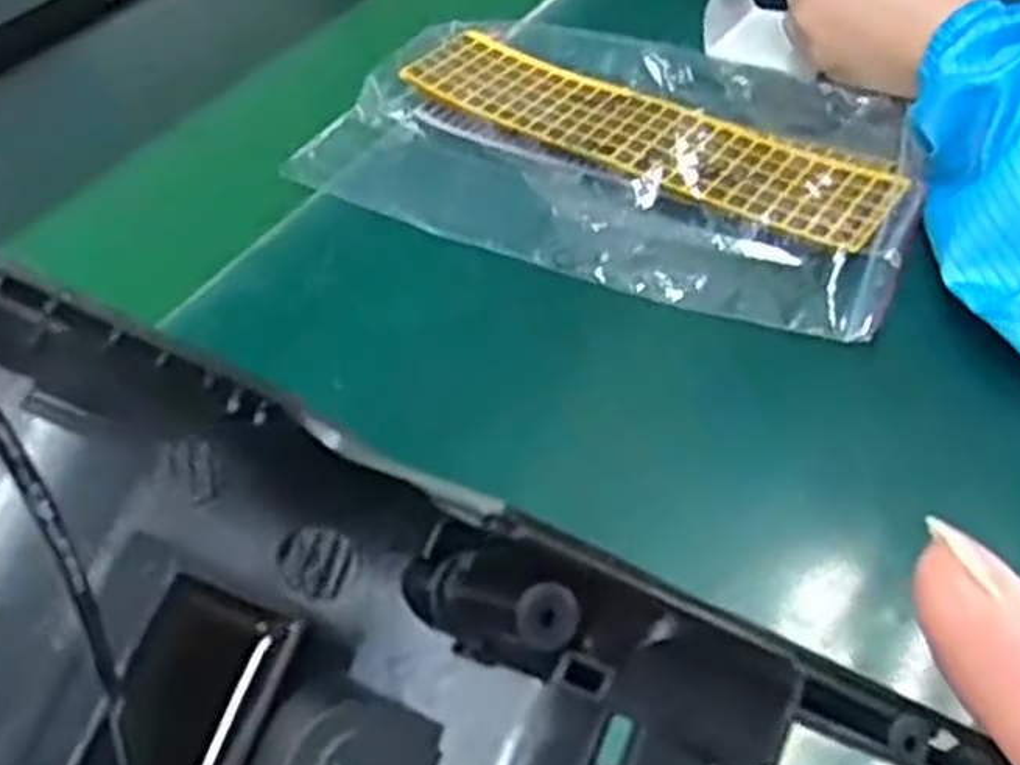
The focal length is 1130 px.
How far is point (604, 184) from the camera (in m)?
0.553
